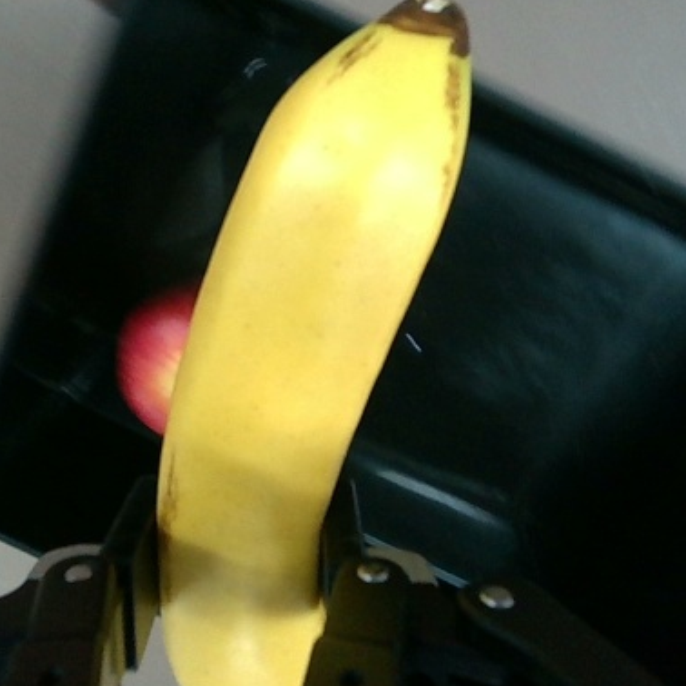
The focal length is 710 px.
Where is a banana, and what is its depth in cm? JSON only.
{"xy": [307, 360], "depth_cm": 11.9}
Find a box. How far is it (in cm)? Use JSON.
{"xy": [607, 360], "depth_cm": 33.9}
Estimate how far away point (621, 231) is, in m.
0.322
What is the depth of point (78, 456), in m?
0.347
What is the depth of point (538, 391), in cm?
34.7
